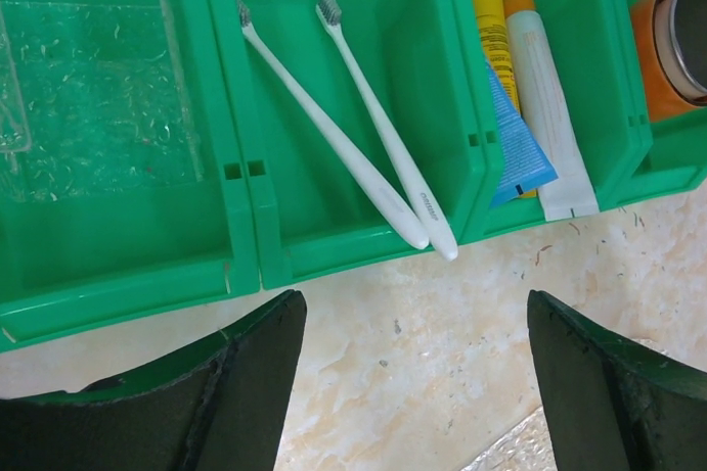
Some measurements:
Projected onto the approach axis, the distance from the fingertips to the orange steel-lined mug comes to 8.3 inches.
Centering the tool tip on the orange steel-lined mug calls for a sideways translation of 7.0 inches right.
